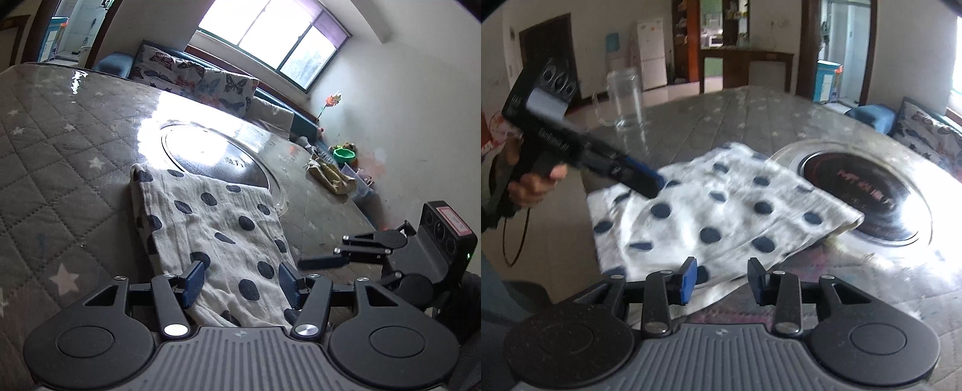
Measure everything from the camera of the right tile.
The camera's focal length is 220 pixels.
farther from camera: the surface at (x=782, y=26) than the surface at (x=859, y=89)? Answer yes or no.
Answer:
No
How distant is the surface at (x=748, y=123) from the surface at (x=655, y=208)? Round it. Tell me briefly.
Answer:
They're about 0.37 meters apart.
What's the camera's distance to the surface at (x=683, y=117)? Round it. Tell me briefly.
Answer:
Depth: 0.52 meters.
From the camera, how far is the surface at (x=748, y=123)? Round it. Tell me briefly.
Answer:
Approximately 0.49 meters.
How much distance separates the camera from the surface at (x=677, y=282)? Round it. Tell me briefly.
Answer:
Approximately 0.09 meters.
